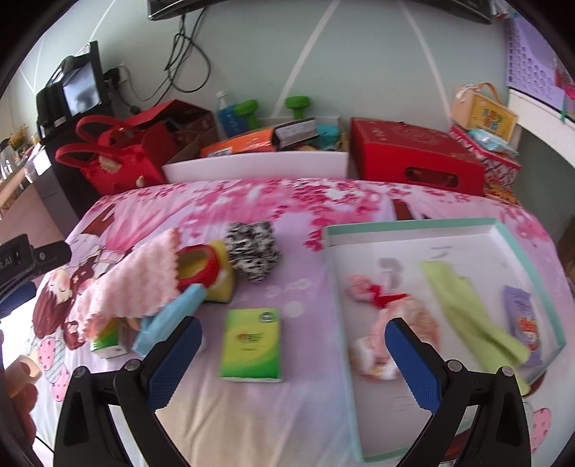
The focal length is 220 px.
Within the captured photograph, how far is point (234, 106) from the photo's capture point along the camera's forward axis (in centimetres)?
53.8

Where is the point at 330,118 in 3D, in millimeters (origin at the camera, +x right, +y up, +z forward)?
(118, 409, 569)

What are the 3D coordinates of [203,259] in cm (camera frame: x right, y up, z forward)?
(-9.0, -0.6, 21.4)

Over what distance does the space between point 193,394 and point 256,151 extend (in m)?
0.399

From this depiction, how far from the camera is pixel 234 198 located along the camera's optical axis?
34.6 cm

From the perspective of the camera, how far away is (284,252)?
0.860 ft

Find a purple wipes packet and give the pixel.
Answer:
(521, 320)

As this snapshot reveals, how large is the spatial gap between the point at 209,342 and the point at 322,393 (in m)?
0.113

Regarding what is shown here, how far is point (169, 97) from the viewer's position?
0.535m

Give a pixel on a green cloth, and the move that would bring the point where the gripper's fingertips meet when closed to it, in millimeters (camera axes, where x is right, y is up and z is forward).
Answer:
(467, 309), offset (178, -20, 37)

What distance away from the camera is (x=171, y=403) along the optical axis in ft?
0.473

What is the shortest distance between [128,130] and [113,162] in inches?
3.49

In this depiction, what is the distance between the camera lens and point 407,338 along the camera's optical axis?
83 mm

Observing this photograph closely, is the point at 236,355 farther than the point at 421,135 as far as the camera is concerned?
No

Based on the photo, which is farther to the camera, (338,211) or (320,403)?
(338,211)

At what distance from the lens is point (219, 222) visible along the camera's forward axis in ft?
1.006

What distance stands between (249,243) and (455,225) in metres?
0.271

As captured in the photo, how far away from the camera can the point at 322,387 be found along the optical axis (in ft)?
0.512

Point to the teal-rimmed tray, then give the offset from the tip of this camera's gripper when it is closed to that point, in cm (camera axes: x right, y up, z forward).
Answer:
[424,225], offset (16.9, 7.3, 11.5)

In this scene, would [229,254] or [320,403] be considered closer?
[320,403]
